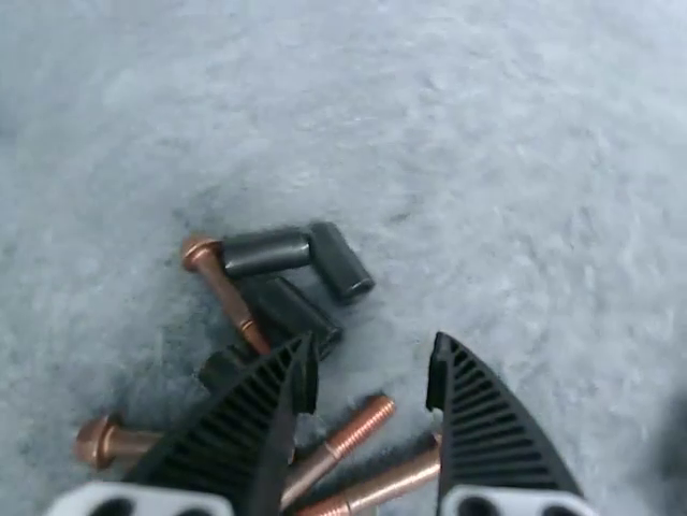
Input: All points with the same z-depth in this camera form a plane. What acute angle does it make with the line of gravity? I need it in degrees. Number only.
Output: 61
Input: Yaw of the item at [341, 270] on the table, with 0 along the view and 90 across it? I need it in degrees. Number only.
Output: 30
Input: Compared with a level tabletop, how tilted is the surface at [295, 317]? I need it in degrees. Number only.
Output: 11
